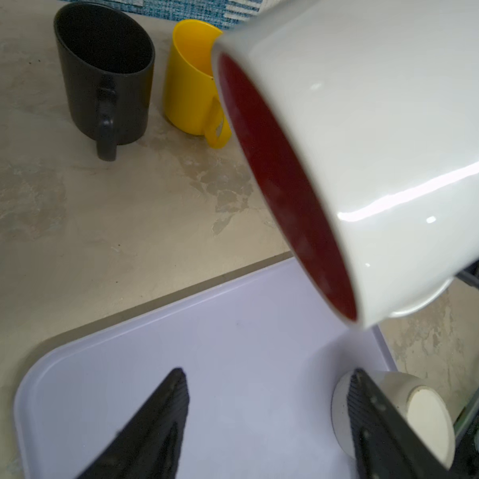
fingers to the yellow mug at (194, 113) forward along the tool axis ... 11.5 inches
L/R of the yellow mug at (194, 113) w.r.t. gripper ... Left
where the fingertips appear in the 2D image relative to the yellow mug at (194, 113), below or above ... Below
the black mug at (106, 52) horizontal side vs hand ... Left
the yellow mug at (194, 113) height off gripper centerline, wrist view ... Up 2.4 inches
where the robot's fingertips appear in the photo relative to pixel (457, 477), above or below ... Above
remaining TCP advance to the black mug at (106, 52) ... 11.0 inches
